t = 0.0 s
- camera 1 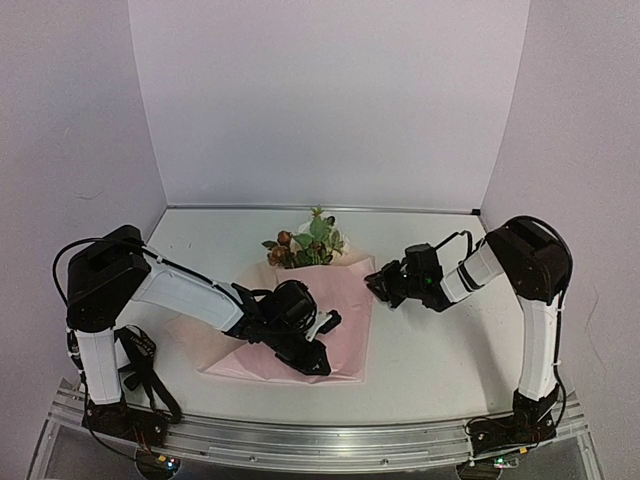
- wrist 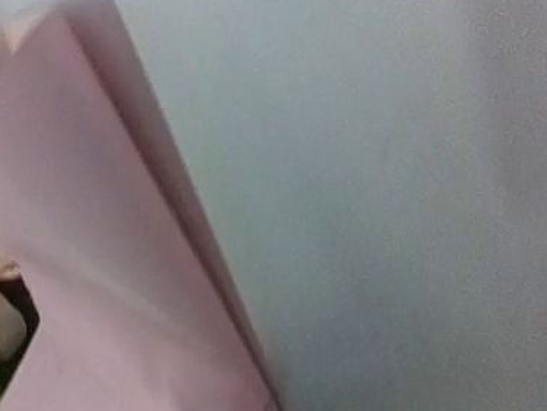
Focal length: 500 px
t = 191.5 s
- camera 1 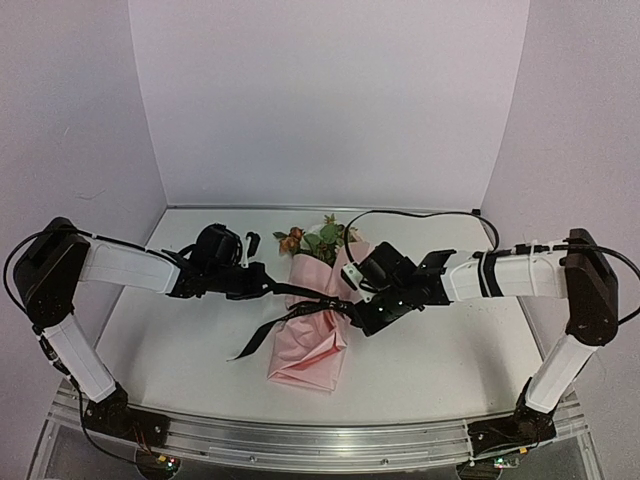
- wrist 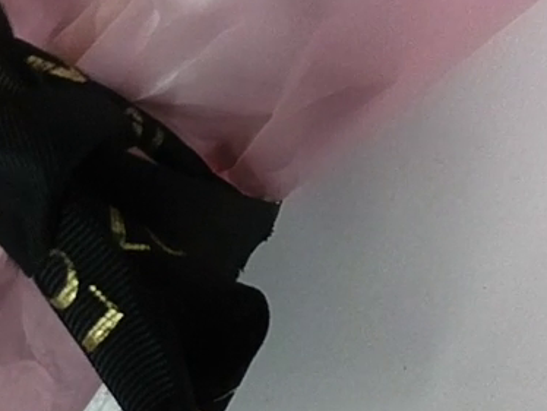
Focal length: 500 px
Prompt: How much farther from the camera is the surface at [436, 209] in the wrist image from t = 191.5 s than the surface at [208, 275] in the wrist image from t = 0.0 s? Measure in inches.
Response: 2.7 inches

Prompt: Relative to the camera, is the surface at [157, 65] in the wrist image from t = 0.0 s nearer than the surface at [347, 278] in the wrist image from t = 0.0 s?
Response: no

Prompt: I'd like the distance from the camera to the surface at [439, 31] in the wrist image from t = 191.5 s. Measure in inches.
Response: 6.8 inches

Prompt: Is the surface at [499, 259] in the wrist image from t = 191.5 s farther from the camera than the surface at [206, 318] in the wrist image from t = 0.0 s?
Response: yes

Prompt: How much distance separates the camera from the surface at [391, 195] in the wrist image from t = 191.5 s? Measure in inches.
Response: 6.7 inches

